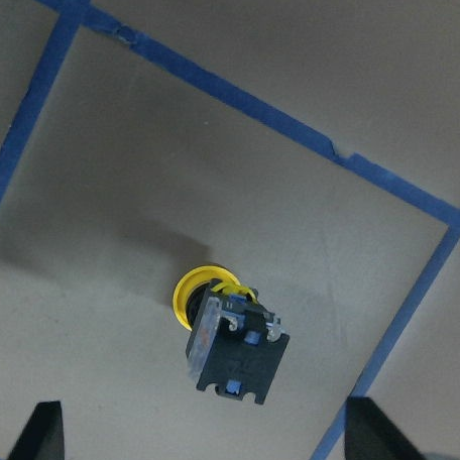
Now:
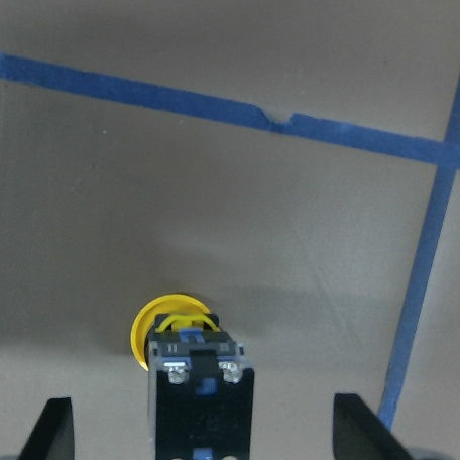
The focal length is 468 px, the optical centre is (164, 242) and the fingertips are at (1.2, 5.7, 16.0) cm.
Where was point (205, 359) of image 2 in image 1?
[256, 319]
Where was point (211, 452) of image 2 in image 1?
[240, 386]
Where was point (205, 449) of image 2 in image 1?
[236, 382]
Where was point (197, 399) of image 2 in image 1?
[243, 345]
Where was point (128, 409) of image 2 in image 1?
[153, 348]
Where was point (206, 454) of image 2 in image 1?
[235, 386]
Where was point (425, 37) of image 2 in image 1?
out of view
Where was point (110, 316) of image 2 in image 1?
[161, 271]
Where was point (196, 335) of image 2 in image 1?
[241, 301]
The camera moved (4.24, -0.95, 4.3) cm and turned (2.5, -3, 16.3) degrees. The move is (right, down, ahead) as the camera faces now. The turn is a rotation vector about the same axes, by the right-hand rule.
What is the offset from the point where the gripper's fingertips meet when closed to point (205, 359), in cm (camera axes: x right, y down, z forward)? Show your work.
Match in image 1: (256, 319)
Lens distortion: small
Corrected for the turn = (256, 319) rotated by (-2.5, 3, -16.3) degrees = (303, 308)
Disparity in x = 303 - 205 = 98 px
Pixels from centre = 303 - 164 = 139 px
Depth = (focal length * move right - pixels from centre * move ahead) / disparity = (468 * 4.24 - 139 * 4.3) / 98 = (1984.32 - 597.7) / 98 = 1386.62 / 98 = 14.1 cm
Right of the camera = (x - centre x) * depth / focal length = (205 - 164) * 14.1 / 468 = 1.2 cm
Down from the camera = (y - centre y) * depth / focal length = (359 - 242) * 14.1 / 468 = 3.5 cm
From the fingertips = (right, down, depth) - fingertips = (1.2, 3.5, 14.1) - (1.2, 5.7, 16.0) = (0.0, -2.2, -1.9) cm
Between the fingers? no
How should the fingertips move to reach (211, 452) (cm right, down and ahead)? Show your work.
Match in image 1: (240, 386)
Lens distortion: small
Corrected for the turn = (240, 386) rotated by (-2.5, 3, -16.3) degrees = (308, 379)
Disparity in x = 308 - 211 = 97 px
Pixels from centre = 308 - 164 = 144 px
Depth = (focal length * move right - pixels from centre * move ahead) / disparity = (468 * 4.24 - 144 * 4.3) / 97 = (1984.32 - 619.2) / 97 = 1365.12 / 97 = 14.1 cm
Right of the camera = (x - centre x) * depth / focal length = (211 - 164) * 14.1 / 468 = 1.4 cm
Down from the camera = (y - centre y) * depth / focal length = (452 - 242) * 14.1 / 468 = 6.3 cm
From the fingertips = (right, down, depth) - fingertips = (1.4, 6.3, 14.1) - (1.2, 5.7, 16.0) = (0.2, 0.6, -1.9) cm
Between the fingers? yes
